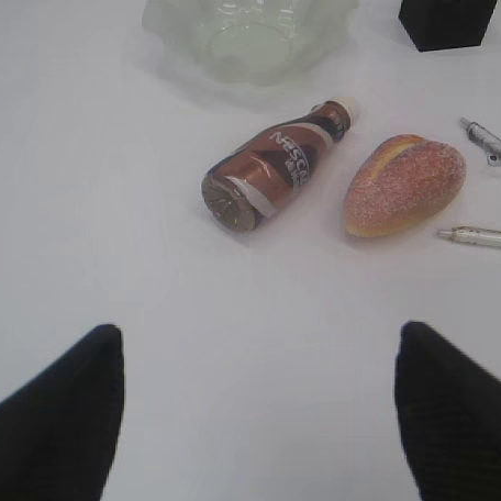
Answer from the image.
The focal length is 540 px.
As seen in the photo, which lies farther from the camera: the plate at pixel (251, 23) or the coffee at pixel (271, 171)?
The plate.
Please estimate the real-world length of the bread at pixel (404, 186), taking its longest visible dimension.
10.1 centimetres.
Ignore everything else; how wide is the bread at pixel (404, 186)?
6.5 centimetres.
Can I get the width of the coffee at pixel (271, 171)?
5.6 centimetres.
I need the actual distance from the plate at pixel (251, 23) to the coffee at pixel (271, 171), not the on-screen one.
28.6 centimetres.
